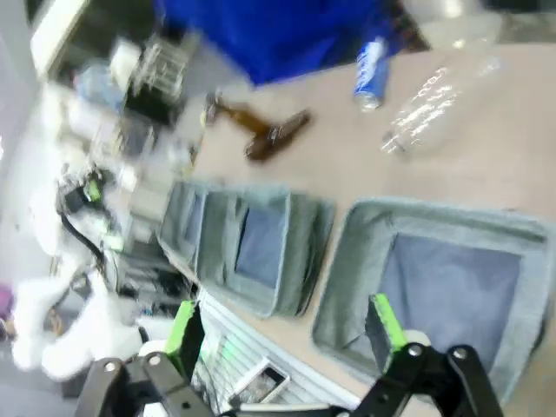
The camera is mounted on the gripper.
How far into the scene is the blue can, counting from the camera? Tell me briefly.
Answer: Approximately 0.52 m.
